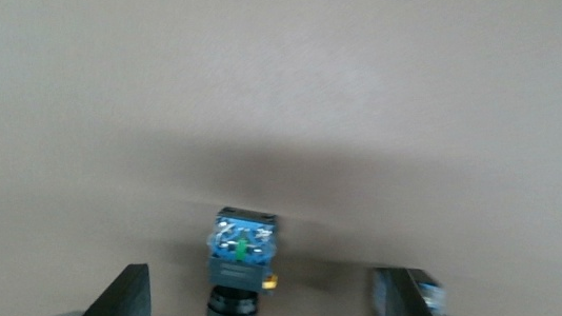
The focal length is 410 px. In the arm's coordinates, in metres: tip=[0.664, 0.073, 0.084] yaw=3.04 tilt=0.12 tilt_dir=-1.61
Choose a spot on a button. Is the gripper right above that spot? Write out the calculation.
Button: at (239, 279)
Where the gripper would land: (279, 234)
Gap right in the image ≈ -0.022 m
Gap up in the image ≈ -0.022 m
Image right, in the arm's axes = (cos(yaw), sin(yaw)) = (cos(3.04), sin(3.04)) = (-0.995, 0.101)
Image up, in the arm's axes = (-sin(yaw), cos(yaw)) = (-0.101, -0.995)
Move = gap right * image right + gap up * image up = -0.022 * (-0.995, 0.101) + (-0.022) * (-0.101, -0.995) = (0.024, 0.020) m
New position = tip + move = (0.664, 0.073) + (0.024, 0.020) = (0.688, 0.093) m
Distance to move = sqrt(0.024^2 + 0.020^2) = 0.031 m
Lined up (within 0.02 m)? 0.031 >= 0.02, so no
